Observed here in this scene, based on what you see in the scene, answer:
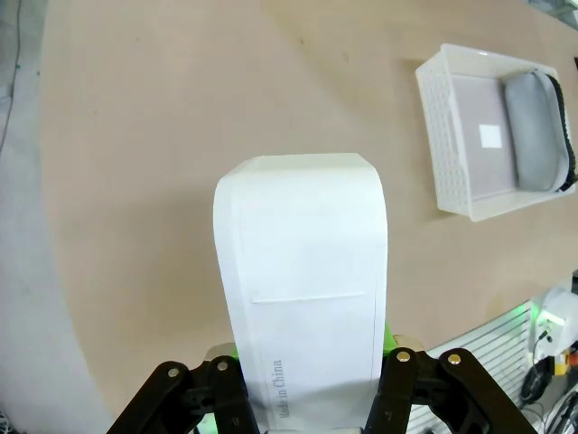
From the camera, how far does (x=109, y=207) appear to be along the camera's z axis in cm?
31.7

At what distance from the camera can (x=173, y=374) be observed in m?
0.097

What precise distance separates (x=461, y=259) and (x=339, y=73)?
1.003ft

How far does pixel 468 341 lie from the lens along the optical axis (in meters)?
0.622

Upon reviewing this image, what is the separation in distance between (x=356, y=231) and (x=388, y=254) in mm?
333

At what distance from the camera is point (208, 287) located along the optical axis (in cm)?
34.9

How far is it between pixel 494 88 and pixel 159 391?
0.574 meters

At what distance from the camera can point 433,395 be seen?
0.310 feet

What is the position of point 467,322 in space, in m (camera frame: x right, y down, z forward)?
(0.278, 0.156, 0.443)

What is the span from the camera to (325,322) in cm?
9.4

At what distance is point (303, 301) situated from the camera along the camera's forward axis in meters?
0.091

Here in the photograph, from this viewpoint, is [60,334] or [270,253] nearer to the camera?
[270,253]

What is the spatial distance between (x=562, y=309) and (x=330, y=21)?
0.856 meters

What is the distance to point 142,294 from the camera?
1.090 feet

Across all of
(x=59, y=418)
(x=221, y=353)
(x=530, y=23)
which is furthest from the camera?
(x=59, y=418)

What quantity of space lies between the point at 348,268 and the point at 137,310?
0.318 m

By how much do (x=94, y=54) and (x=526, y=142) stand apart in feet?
2.007

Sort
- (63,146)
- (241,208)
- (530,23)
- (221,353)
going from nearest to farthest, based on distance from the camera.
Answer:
1. (241,208)
2. (221,353)
3. (63,146)
4. (530,23)

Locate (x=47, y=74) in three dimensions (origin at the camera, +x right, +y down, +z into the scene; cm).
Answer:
(-28.5, -17.4, 28.4)

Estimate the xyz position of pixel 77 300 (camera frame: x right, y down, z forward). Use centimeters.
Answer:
(-24.2, 9.0, 31.4)

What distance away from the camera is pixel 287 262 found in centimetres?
8.8

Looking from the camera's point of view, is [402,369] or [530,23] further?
[530,23]
